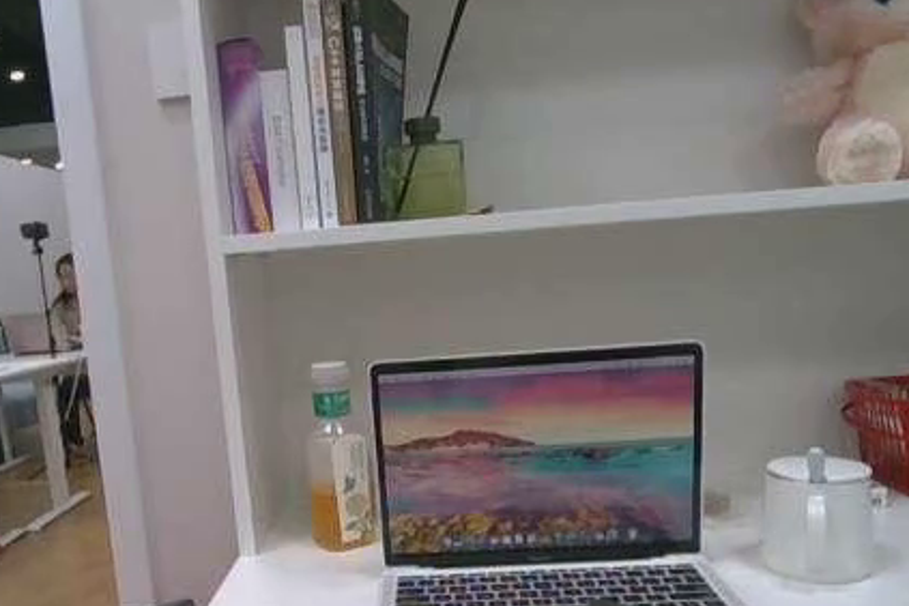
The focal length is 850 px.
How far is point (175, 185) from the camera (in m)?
1.108
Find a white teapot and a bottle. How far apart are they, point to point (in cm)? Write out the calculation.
White teapot: pixel (821, 518), depth ≈ 72.3 cm
Bottle: pixel (342, 456), depth ≈ 90.6 cm
Gap in the image plane ≈ 41.6 cm
Depth gap = 90.6 - 72.3 = 18.3 cm
Distance = √(gap in the image plane² + depth gap²) = √(41.6² + 18.3²) = 45.4 cm
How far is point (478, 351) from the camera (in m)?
1.104
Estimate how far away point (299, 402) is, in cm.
113.8
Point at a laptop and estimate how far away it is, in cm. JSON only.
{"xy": [540, 506], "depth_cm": 79.9}
